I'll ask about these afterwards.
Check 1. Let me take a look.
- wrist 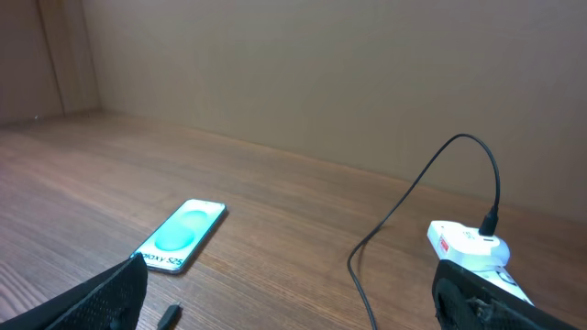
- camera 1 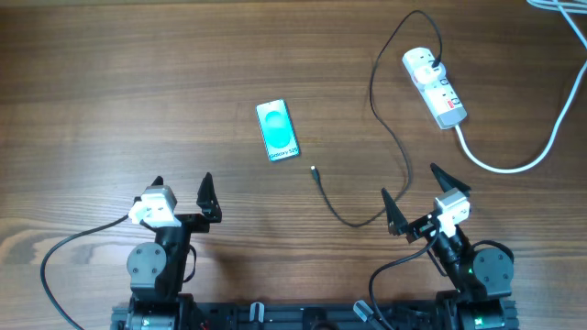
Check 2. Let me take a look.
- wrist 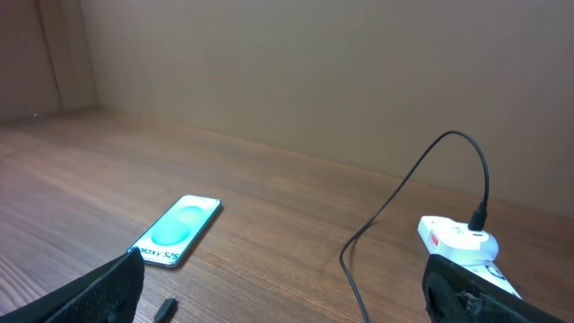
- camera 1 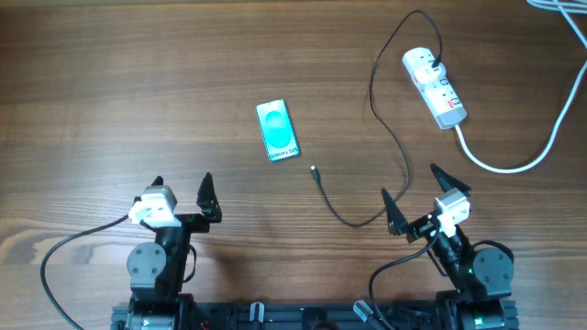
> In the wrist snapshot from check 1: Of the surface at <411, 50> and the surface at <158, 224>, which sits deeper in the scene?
the surface at <411, 50>
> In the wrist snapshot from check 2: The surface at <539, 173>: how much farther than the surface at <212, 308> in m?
approx. 0.200 m
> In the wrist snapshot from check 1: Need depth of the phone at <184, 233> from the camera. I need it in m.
approx. 0.396 m
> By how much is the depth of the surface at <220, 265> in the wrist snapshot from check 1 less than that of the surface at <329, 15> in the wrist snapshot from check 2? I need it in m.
0.199 m
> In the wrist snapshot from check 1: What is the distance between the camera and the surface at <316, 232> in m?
approx. 0.430 m
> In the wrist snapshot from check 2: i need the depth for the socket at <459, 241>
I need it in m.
approx. 0.331 m
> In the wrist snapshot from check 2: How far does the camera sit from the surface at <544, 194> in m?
approx. 0.501 m
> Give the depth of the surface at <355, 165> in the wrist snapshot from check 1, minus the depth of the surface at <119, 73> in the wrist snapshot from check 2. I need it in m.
-0.236 m
